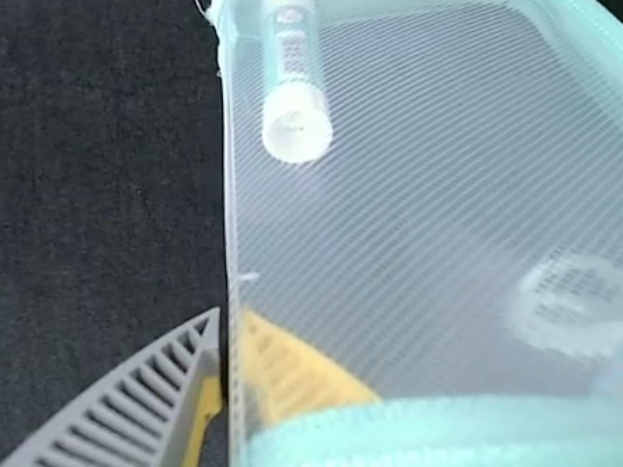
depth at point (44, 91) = 20.9 centimetres
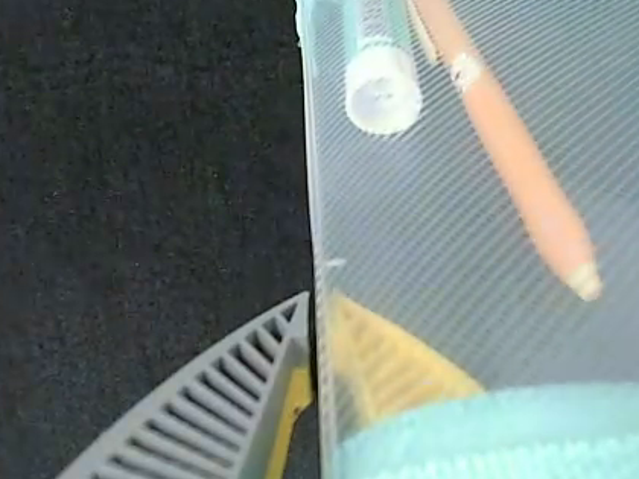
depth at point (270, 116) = 21.7 centimetres
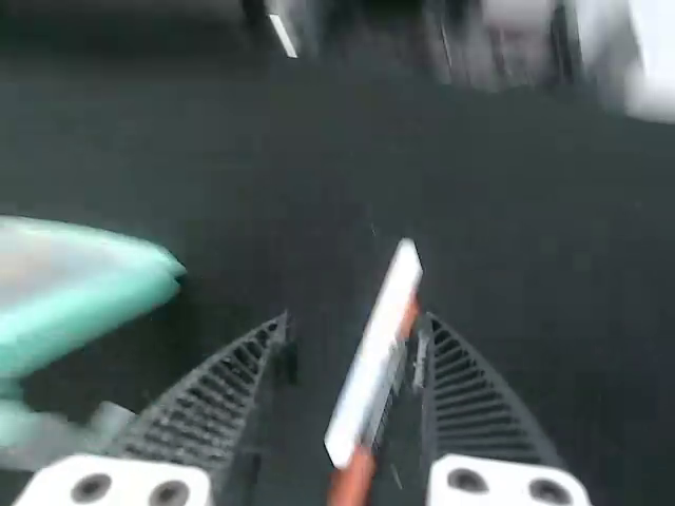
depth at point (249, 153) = 33.4 centimetres
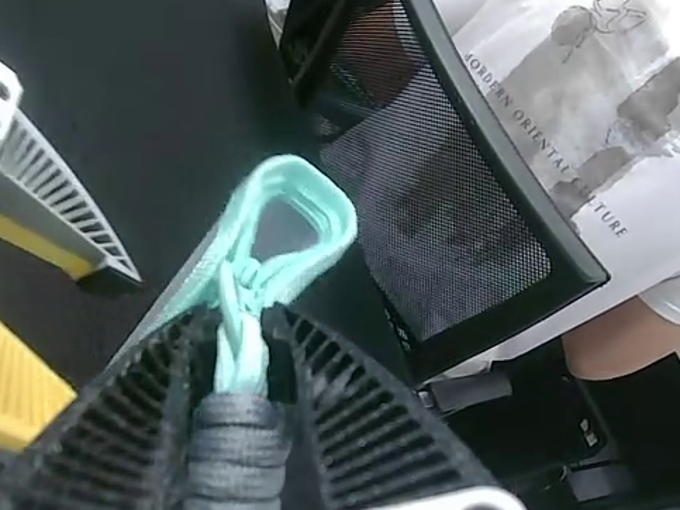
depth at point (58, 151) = 42.9 centimetres
